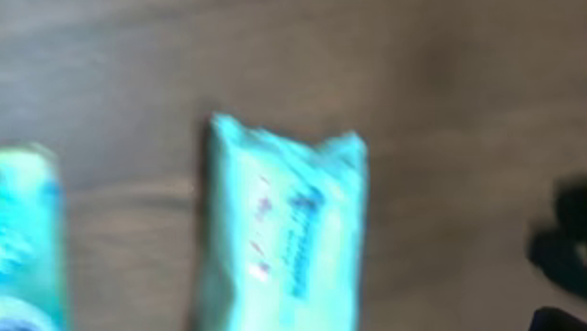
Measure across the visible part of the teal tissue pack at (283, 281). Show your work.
Real size ≈ 7.1 cm
Endpoints: (203, 274), (356, 289)
Size in pixels = √((356 - 203)² + (289 - 274)²) = 154 px
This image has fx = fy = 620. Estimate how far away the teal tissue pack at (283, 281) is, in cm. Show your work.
Distance from the camera = focal length × real size / size in pixels = 620 × 7.1 / 154 = 28.6 cm
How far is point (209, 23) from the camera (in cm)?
27.7
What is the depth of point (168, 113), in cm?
26.5
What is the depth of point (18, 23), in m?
0.236
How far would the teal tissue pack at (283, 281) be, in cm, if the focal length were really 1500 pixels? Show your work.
Distance from the camera = focal length × real size / size in pixels = 1500 × 7.1 / 154 = 69.2 cm
